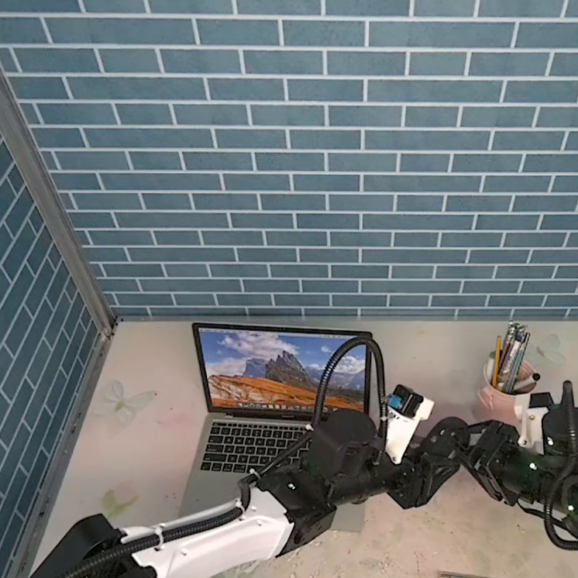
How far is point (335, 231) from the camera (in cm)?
109.6
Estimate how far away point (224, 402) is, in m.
1.05
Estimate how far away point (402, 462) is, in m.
0.71
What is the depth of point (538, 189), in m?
1.04
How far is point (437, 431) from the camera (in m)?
0.80
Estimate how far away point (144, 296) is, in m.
1.23
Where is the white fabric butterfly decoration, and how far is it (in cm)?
(114, 390), 111.6 cm
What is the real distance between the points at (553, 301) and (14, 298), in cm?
104.0
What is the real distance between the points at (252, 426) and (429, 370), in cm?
37.0
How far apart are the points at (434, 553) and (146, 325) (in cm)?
80.0
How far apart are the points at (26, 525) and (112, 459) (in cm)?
17.5
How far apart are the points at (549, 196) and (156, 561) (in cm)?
90.6
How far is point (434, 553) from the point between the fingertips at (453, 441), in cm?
22.5
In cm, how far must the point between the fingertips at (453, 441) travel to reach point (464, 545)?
22.7
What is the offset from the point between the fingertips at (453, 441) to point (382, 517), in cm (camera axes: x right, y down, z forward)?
-9.3, 14.7, 15.4
